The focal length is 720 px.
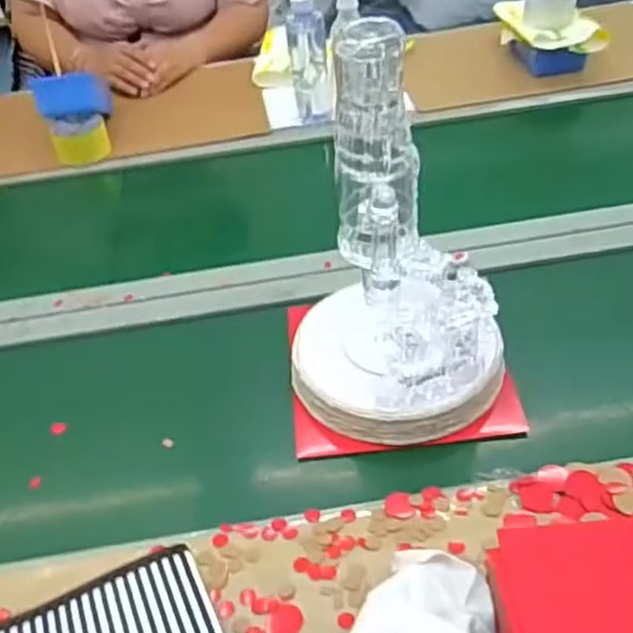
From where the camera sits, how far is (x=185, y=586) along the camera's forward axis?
21.70 inches

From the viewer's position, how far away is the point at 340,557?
0.573m

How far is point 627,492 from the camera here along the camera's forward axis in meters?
0.581

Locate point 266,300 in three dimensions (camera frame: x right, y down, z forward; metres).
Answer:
(-0.059, -0.012, 0.884)

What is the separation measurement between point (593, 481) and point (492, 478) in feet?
0.281

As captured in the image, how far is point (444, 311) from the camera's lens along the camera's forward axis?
618mm

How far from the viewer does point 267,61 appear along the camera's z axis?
4.364 feet

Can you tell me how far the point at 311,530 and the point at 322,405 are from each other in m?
0.132

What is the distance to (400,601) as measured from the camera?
49.1cm

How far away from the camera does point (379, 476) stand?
82.5 cm

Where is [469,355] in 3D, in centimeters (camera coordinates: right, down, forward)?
(13.9, 4.0, 64.3)

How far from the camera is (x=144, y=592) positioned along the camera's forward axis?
1.805 feet

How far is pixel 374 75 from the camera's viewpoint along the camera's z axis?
55.0 cm

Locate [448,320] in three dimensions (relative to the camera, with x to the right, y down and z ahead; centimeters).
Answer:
(11.5, 0.8, 61.9)
